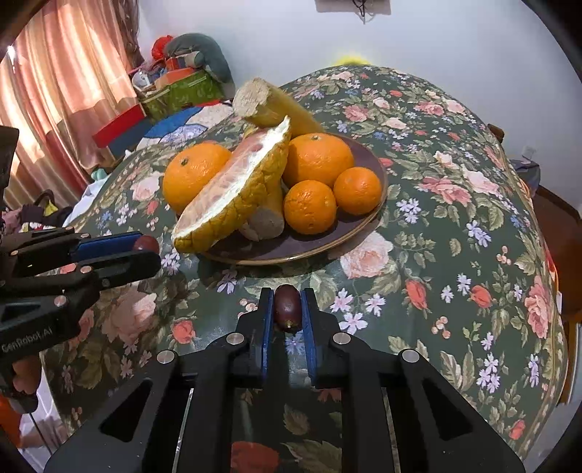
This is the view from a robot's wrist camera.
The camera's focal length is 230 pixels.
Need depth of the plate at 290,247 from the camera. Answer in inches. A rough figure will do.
6 inches

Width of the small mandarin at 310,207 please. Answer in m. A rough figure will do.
0.03 meters

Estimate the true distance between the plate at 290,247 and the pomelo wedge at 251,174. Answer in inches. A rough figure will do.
2 inches

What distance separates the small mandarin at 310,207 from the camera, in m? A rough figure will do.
0.14 meters

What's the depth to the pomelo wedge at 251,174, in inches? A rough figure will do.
5 inches

